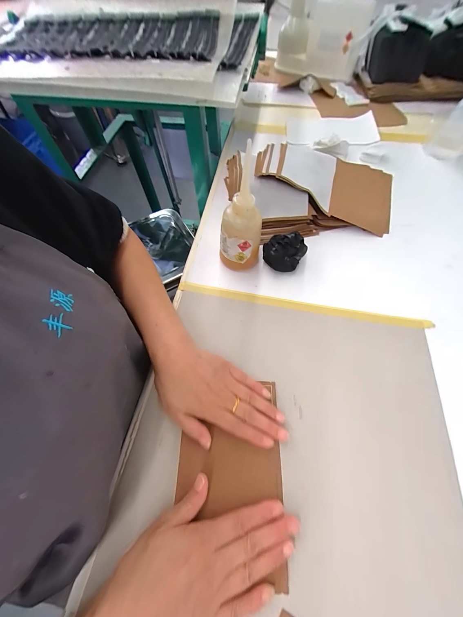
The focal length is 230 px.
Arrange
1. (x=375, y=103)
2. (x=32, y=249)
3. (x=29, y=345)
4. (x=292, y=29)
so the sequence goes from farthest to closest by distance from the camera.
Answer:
(x=292, y=29) → (x=375, y=103) → (x=32, y=249) → (x=29, y=345)

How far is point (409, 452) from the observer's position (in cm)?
28.7

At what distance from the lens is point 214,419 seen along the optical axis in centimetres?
27.3

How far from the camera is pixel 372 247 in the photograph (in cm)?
41.7

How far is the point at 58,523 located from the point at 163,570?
0.343ft

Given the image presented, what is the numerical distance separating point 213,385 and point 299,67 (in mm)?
958

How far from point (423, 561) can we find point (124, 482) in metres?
0.325

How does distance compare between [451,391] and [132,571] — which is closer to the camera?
[132,571]

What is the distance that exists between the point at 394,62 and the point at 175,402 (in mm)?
942

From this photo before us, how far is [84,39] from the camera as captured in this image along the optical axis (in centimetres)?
53.9

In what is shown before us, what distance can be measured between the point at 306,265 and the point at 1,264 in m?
0.374

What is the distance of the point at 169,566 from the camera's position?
0.653 ft

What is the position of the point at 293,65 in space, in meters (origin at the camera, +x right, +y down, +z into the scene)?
(0.193, -0.758, 0.734)

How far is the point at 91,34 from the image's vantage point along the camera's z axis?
55.5cm

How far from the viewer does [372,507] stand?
0.278m

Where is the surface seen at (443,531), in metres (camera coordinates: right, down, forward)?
(0.229, 0.241, 0.253)

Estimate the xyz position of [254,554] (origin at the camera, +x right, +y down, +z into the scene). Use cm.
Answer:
(2.2, 23.0, 22.0)

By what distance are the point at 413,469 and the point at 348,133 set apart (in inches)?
29.72

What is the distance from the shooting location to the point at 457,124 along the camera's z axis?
48.6cm

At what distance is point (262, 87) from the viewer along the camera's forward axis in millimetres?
706

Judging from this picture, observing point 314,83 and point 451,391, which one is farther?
point 314,83

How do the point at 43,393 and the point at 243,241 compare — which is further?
the point at 243,241

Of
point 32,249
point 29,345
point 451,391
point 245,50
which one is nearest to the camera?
point 29,345
